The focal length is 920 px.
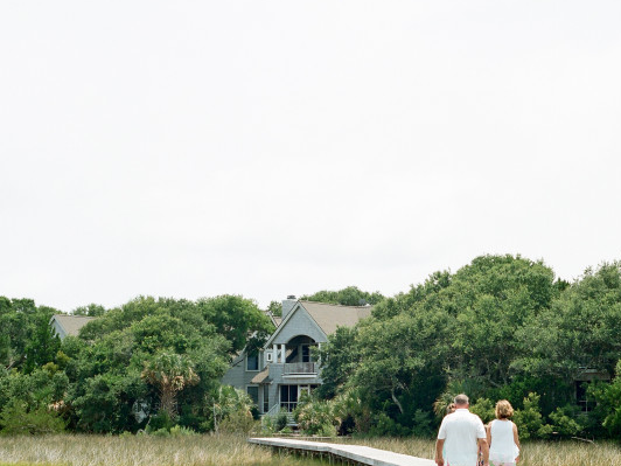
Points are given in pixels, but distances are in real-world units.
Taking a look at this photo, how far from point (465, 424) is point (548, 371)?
82.5 ft

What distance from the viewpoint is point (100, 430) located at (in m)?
43.9

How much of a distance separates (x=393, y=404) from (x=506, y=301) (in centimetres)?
765

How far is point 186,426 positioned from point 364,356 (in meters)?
9.03

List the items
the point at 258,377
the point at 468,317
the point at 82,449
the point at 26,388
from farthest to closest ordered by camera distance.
the point at 258,377
the point at 26,388
the point at 468,317
the point at 82,449

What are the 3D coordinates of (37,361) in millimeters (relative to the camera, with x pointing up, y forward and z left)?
(-6713, 48481, 14157)

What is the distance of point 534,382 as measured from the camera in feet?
114

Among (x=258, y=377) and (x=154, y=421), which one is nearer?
(x=154, y=421)

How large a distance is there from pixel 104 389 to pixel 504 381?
61.8ft

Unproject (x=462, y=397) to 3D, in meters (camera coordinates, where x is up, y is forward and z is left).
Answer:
(-1.86, 10.23, -1.72)

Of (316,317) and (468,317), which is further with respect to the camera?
(316,317)

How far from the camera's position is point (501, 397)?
33935 millimetres

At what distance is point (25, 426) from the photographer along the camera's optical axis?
1607 inches

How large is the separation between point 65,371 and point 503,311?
74.0 feet

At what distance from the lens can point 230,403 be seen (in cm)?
4446

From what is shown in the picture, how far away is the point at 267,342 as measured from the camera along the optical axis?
5439cm

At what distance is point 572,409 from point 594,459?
10493mm

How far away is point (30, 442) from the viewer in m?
33.9

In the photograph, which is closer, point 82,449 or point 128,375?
point 82,449

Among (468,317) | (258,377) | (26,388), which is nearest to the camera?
(468,317)

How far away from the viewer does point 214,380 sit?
45.9 meters

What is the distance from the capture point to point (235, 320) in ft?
231

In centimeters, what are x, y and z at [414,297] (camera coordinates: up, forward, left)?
(-319, 4529, -518)
